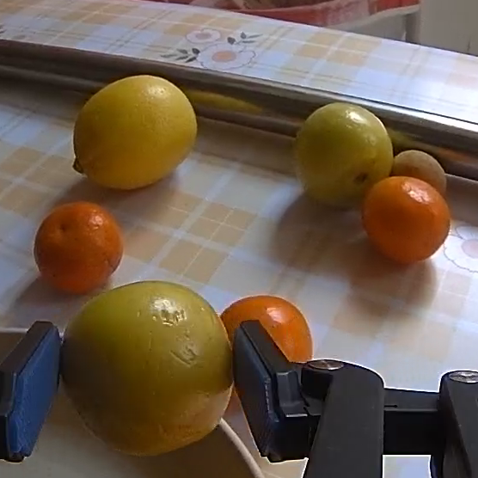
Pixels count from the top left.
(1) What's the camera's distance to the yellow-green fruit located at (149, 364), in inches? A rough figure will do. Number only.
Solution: 5
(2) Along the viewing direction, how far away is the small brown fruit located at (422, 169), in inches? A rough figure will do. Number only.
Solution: 11
